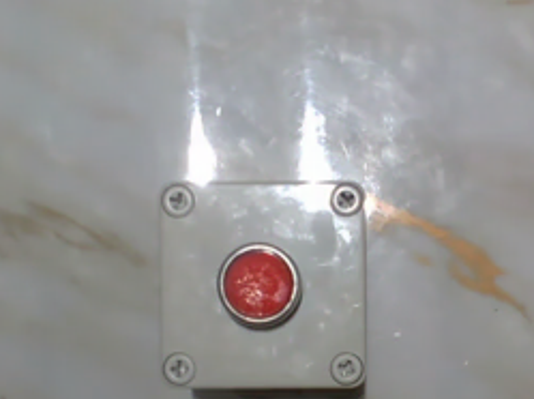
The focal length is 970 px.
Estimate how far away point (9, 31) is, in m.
0.424
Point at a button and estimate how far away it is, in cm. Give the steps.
Position in the image: (258, 282)
Edges: (259, 245), (259, 327)
Apparent size = 327 - 245 = 82 px
Real size: about 2.8 cm
Distance = focal length * real size / apparent size = 970 * 2.8 / 82 = 33.1 cm
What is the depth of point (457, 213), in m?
0.426
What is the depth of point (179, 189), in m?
0.344
